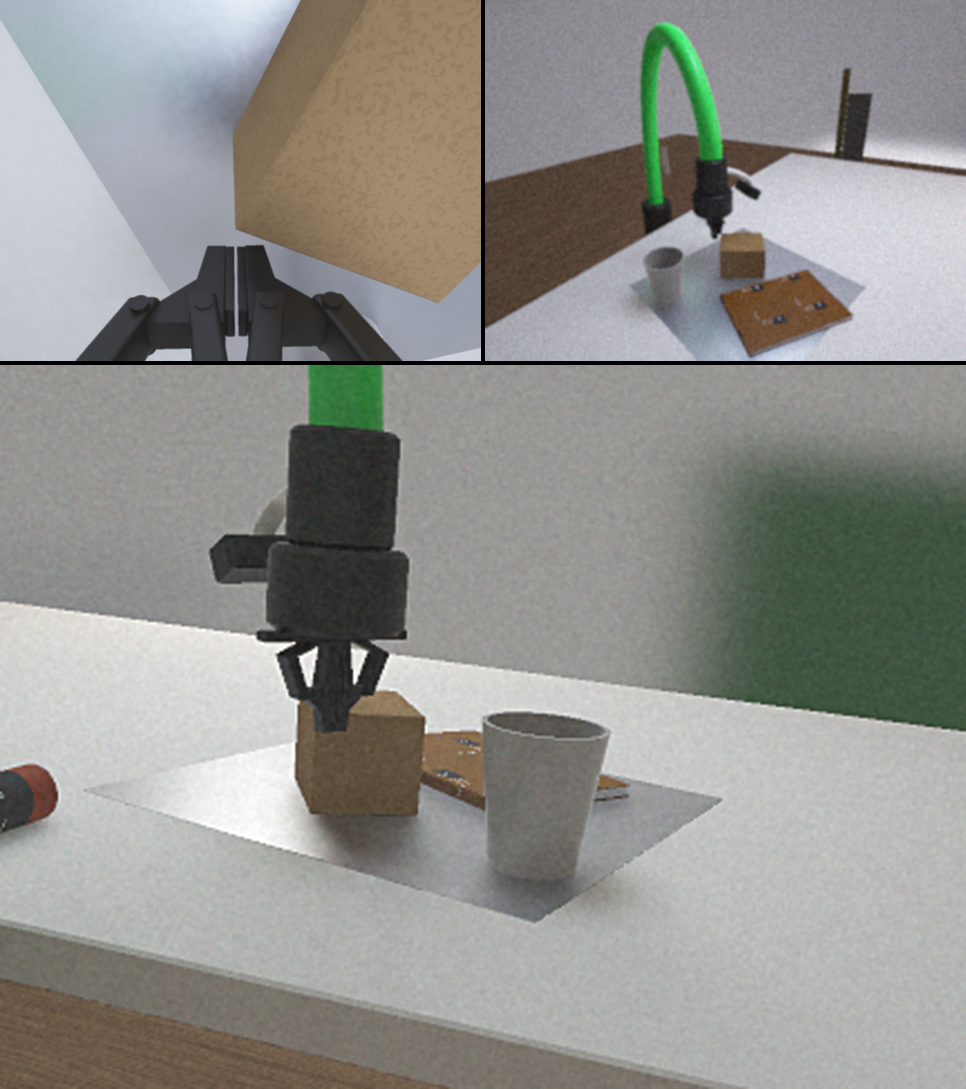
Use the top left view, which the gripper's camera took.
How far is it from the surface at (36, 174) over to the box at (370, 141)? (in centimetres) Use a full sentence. A string stretched from the surface at (36, 174) to the box at (370, 141) would measure 14.3 cm.
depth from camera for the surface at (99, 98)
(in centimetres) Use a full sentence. From the viewpoint of this photo, the surface at (99, 98) is 14.3 cm away.
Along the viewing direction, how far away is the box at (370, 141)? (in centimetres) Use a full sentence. In this image, the depth of the box at (370, 141) is roughly 8.3 cm.
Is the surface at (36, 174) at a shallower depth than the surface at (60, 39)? No.
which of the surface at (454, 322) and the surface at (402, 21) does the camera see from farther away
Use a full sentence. In this photo, of the surface at (454, 322) and the surface at (402, 21), the more distant one is the surface at (454, 322).
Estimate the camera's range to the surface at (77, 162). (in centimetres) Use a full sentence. The surface at (77, 162) has a depth from the camera of 15.7 cm.
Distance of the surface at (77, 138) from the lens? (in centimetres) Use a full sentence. The distance from the camera to the surface at (77, 138) is 15.1 cm.
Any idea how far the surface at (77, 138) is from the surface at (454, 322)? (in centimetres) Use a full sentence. The actual distance between the surface at (77, 138) and the surface at (454, 322) is close to 23.3 cm.
